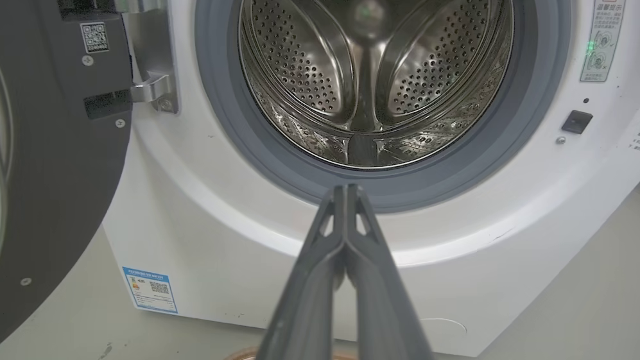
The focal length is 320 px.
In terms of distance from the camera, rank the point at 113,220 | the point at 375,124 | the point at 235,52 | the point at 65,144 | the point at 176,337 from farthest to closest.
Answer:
1. the point at 375,124
2. the point at 176,337
3. the point at 113,220
4. the point at 235,52
5. the point at 65,144

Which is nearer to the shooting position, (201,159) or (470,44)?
(201,159)

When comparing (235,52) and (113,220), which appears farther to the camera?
(113,220)

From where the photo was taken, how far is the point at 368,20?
608 millimetres

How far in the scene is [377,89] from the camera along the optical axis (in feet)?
2.245

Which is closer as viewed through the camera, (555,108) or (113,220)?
(555,108)

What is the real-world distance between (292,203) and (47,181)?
0.229m

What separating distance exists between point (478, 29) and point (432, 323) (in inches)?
22.10

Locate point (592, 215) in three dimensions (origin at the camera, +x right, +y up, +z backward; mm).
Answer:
(315, -42, -332)

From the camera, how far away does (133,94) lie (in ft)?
0.964

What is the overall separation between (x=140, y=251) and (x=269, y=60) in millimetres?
453

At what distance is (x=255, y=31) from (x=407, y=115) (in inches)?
14.74

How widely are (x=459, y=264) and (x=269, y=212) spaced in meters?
0.256

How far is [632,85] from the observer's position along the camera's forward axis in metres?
0.254

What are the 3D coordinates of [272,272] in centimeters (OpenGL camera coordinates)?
(-6.6, -13.0, -45.5)

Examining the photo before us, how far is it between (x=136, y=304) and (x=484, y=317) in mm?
568

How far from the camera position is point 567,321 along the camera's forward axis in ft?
2.143

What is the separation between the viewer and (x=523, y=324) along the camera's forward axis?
0.634 m

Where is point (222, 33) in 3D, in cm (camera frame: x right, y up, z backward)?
(-8.8, 13.3, -29.2)

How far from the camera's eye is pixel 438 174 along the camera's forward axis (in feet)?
1.225

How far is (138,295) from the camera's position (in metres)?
0.535

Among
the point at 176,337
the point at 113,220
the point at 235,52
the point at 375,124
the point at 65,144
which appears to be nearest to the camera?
the point at 65,144

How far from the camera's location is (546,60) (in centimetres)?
26.0
